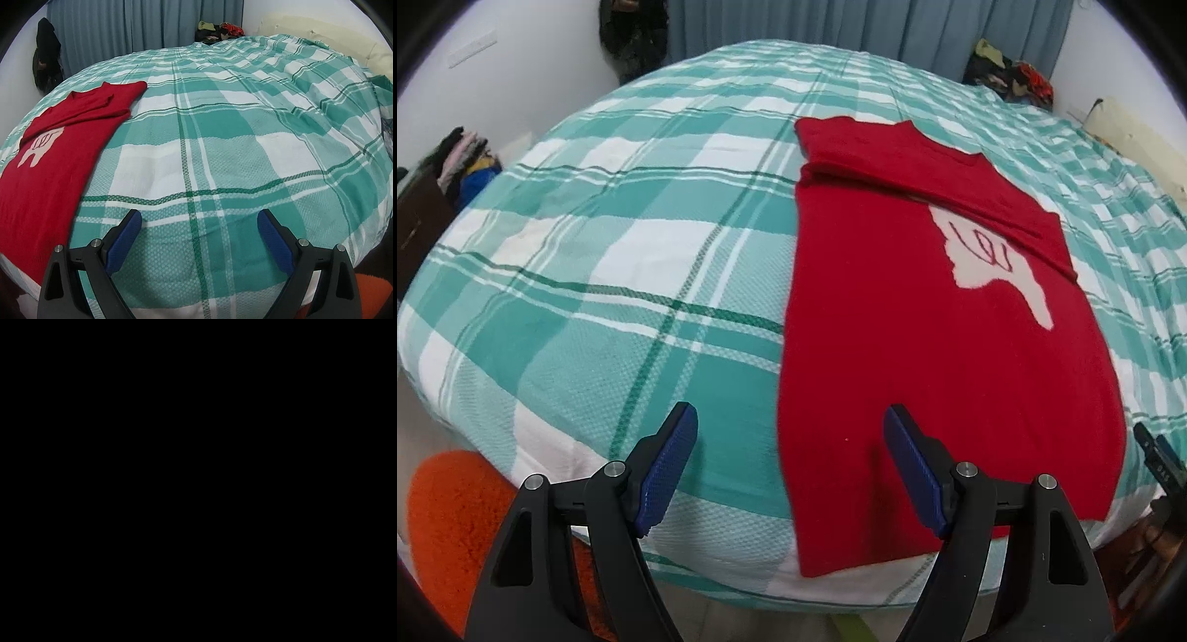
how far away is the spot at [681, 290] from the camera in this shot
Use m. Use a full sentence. The scene depth at the spot at [681, 290] is 0.175 m.
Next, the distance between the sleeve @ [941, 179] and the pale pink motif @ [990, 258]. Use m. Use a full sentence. The distance from the sleeve @ [941, 179] to the pale pink motif @ [990, 258] is 0.124 m.
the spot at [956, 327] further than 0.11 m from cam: Yes
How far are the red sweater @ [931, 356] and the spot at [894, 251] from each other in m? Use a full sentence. The vector from the red sweater @ [931, 356] to the spot at [894, 251] has a length of 0.083 m.
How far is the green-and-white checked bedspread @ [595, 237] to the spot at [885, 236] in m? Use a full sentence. A straight line from the green-and-white checked bedspread @ [595, 237] to the spot at [885, 236] would be 0.230 m long.
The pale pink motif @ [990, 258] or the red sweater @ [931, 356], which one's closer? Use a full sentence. Weighing the red sweater @ [931, 356] against the pale pink motif @ [990, 258] for camera distance, the nearer is the red sweater.
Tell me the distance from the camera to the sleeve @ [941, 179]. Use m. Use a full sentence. The picture puts the sleeve @ [941, 179] at a depth of 0.281 m.
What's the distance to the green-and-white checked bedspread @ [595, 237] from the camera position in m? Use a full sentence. The camera sees the green-and-white checked bedspread @ [595, 237] at a depth of 0.206 m.
